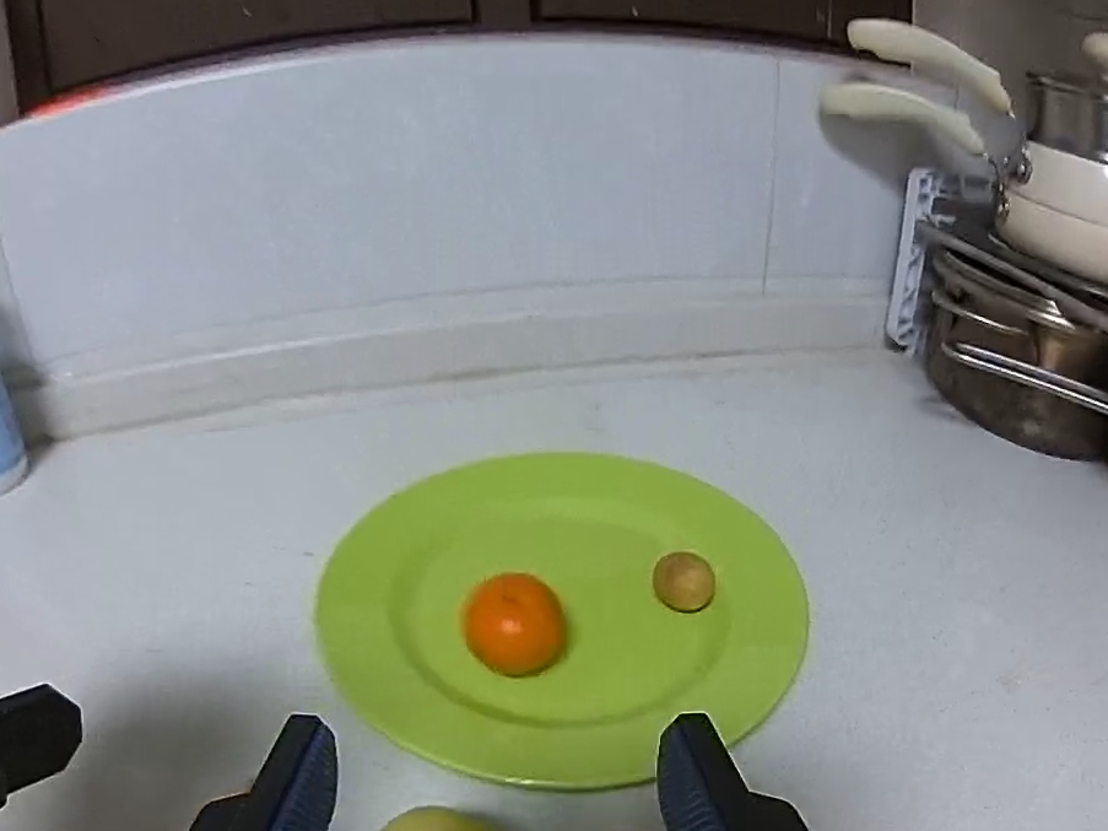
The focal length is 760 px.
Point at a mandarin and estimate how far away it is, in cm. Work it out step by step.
Location: (514, 622)
Opposite edges: (514, 572), (514, 678)
Size in the image = 678 − 572 = 106 px
Physical size ≈ 4.3 cm
Distance from the camera = focal length × physical size ÷ size in the image = 760 × 4.3 ÷ 106 = 30.8 cm
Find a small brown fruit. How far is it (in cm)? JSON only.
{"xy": [684, 582], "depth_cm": 32.3}
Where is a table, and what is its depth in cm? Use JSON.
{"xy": [1039, 788], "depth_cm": 24.2}
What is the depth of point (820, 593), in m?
0.35
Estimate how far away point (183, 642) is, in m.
0.34
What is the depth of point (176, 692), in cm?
31.4
